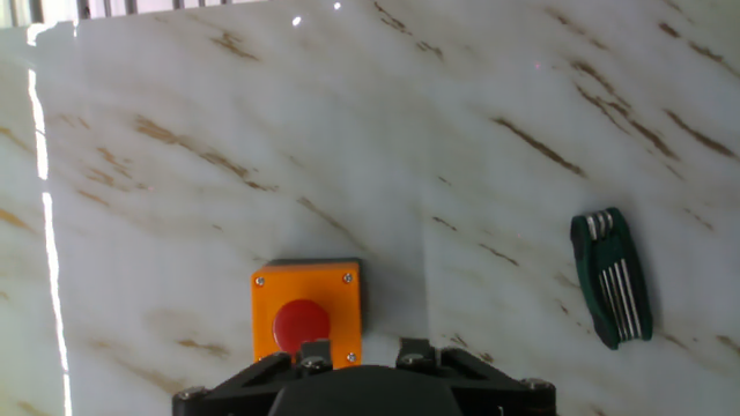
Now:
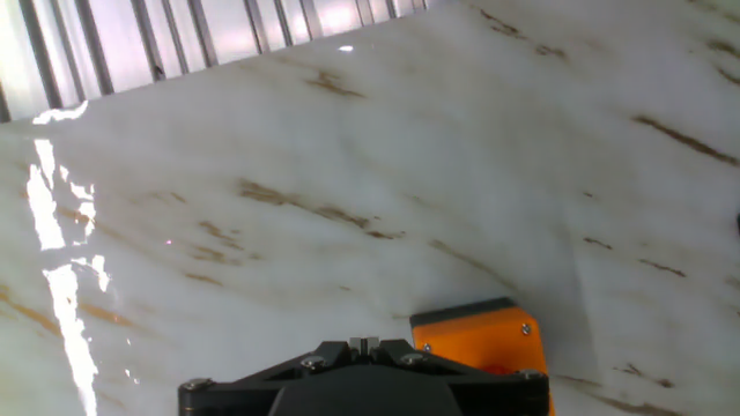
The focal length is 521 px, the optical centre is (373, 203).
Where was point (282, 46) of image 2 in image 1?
[195, 5]
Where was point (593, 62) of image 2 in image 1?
[465, 64]
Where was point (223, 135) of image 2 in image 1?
[131, 75]
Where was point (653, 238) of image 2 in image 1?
[494, 227]
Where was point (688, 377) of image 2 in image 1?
[508, 356]
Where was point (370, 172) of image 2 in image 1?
[255, 129]
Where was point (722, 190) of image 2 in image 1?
[562, 195]
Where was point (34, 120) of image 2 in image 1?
out of view
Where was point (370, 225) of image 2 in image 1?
[248, 176]
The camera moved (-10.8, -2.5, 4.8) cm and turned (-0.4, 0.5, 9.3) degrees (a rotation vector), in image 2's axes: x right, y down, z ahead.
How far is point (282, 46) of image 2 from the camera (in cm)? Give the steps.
Same point in image 1: (195, 5)
Lens distortion: small
With the camera's turn undone = (195, 5) rotated by (0.4, -0.5, -9.3) degrees = (159, 32)
Shift in x = 159 - 282 = -123 px
Pixels from centre = 159 - 373 = -214 px
Depth = (focal length * move right - pixels from centre * move ahead) / shift = (521 * (-10.8) - (-214) * 4.8) / (-123) = (-5626.8 - (-1027.2)) / (-123) = -4599.6 / (-123) = 37.4 cm
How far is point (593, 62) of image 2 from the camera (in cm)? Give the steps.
Same point in image 1: (465, 64)
Lens distortion: small
With the camera's turn undone = (465, 64) rotated by (0.4, -0.5, -9.3) degrees = (437, 48)
Shift in x = 437 - 593 = -156 px
Pixels from centre = 437 - 373 = 64 px
Depth = (focal length * move right - pixels from centre * move ahead) / shift = (521 * (-10.8) - 64 * 4.8) / (-156) = (-5626.8 - 307.2) / (-156) = -5934 / (-156) = 38.0 cm
